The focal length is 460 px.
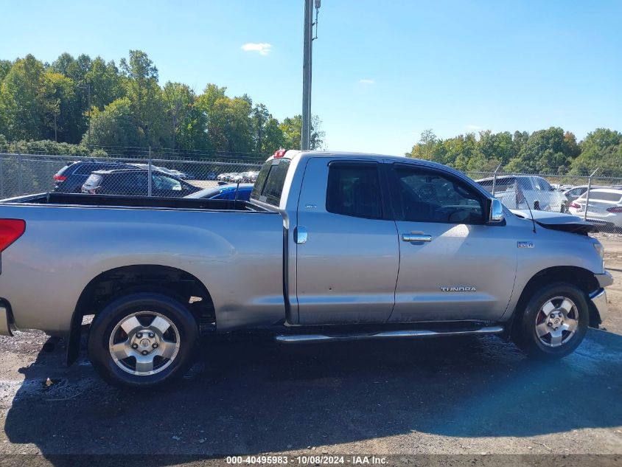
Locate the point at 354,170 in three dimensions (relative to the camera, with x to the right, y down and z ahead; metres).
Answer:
(0.40, -0.59, 4.28)

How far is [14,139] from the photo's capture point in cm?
5878

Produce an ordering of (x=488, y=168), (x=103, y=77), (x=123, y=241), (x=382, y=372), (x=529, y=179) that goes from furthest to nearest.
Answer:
1. (x=103, y=77)
2. (x=488, y=168)
3. (x=529, y=179)
4. (x=382, y=372)
5. (x=123, y=241)

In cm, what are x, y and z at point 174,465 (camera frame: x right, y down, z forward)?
(-83, 141, 283)

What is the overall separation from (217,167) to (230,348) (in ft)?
37.7

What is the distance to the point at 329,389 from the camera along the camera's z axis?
392 centimetres

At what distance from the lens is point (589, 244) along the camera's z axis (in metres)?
4.64

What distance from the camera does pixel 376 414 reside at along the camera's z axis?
3.52 m

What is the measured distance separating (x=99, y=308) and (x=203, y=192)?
21.0 ft

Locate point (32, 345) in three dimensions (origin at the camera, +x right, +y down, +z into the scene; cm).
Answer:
(-284, 114, 471)

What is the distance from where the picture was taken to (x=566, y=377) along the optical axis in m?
4.34

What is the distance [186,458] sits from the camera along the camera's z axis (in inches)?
115

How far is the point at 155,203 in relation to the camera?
5.25 m

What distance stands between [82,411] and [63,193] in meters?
2.40

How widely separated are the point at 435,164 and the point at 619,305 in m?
4.62

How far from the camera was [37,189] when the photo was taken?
49.1 feet

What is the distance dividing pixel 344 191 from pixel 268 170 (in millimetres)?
1138

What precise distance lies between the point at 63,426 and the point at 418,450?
8.02ft

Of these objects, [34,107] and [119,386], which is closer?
[119,386]

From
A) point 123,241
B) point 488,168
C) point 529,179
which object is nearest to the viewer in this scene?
point 123,241

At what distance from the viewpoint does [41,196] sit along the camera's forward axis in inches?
181

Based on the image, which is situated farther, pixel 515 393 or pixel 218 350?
pixel 218 350

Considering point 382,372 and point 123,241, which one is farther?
point 382,372
